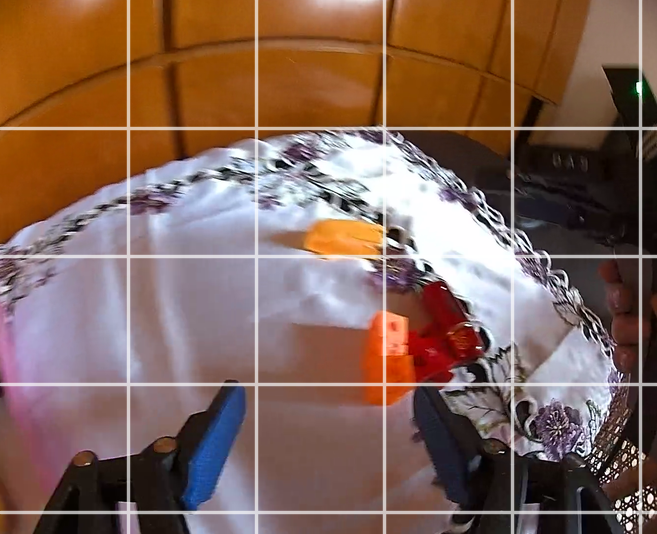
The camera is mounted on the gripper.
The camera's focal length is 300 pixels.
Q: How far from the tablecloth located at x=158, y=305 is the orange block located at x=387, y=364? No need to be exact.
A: about 18 centimeters
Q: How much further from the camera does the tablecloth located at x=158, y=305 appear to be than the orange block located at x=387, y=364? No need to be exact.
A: about 4 centimeters
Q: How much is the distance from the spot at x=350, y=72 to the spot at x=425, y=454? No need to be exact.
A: about 58 centimeters
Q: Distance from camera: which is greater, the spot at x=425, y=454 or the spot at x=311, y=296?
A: the spot at x=311, y=296
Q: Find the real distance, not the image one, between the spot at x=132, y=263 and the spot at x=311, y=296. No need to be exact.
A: about 17 centimeters
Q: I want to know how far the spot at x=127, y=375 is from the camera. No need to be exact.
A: about 17 centimeters
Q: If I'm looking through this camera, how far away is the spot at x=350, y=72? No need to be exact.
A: about 48 centimeters
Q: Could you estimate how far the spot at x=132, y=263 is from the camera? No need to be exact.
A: about 24 centimeters
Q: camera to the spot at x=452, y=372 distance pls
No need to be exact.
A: about 19 centimeters
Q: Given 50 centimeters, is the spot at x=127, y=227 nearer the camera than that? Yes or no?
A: yes
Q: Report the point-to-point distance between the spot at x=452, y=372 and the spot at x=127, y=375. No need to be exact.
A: about 23 centimeters
